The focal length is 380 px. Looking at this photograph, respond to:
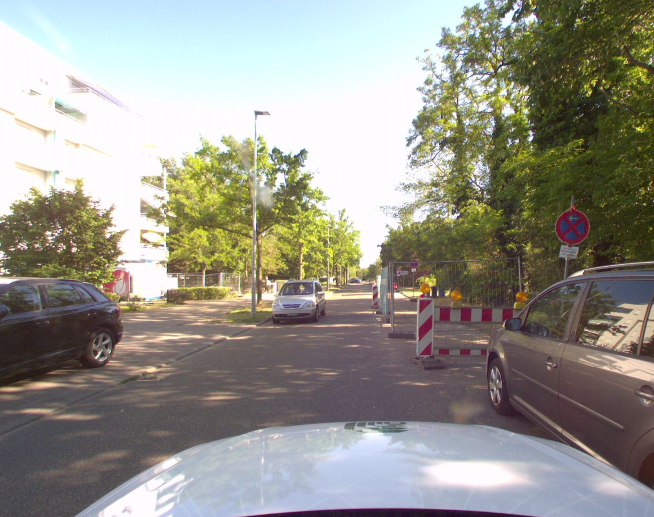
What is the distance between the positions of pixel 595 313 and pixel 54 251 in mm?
17596

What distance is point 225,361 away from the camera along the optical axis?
7634 millimetres

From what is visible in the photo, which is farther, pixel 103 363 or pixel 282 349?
pixel 282 349

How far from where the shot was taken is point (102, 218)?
17230 mm

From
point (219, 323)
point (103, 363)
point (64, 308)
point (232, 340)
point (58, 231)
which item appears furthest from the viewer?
point (58, 231)

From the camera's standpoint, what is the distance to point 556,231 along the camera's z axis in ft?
20.5

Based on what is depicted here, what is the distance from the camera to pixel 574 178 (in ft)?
23.4

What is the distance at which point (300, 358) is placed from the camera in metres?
7.58

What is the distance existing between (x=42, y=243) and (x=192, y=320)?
6.09m

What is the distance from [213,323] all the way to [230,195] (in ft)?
27.8

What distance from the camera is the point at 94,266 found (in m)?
16.5

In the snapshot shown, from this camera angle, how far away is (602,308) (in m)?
2.49

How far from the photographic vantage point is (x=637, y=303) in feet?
6.97

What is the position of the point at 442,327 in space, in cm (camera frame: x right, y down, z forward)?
(370, 217, 1164)

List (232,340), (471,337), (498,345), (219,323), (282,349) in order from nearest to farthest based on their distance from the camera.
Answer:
(498,345) → (282,349) → (471,337) → (232,340) → (219,323)

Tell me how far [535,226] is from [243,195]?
1288 cm

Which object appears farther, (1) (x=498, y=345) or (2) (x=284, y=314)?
(2) (x=284, y=314)

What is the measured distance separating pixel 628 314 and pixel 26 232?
18.1 m

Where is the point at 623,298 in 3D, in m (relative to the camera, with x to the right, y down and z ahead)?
(1.91, 0.25, 2.24)

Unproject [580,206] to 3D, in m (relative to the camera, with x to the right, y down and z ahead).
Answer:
(5.19, -1.05, 7.29)

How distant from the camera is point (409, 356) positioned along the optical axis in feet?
23.9

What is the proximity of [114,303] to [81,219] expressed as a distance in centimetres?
1009

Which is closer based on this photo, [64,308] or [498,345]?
[498,345]
